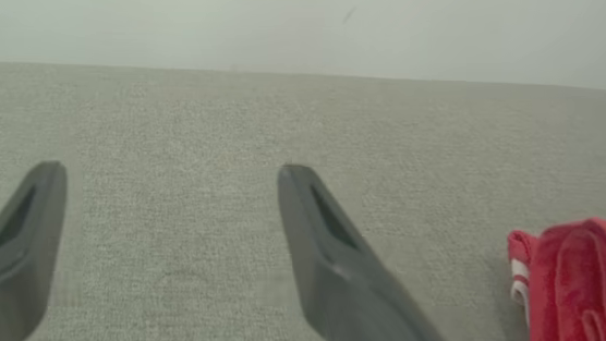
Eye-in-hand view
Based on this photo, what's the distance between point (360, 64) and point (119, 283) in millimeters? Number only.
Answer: 505
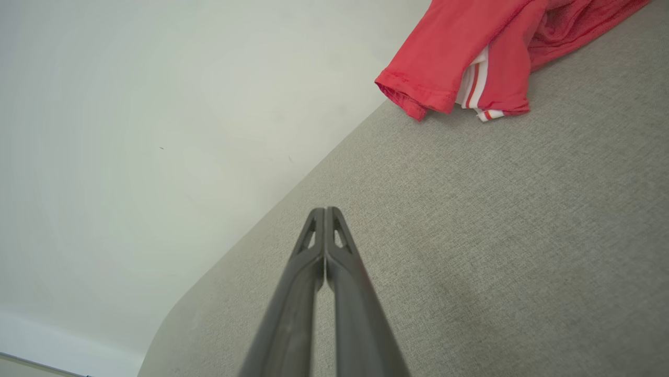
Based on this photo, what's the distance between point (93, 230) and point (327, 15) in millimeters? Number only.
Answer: 849
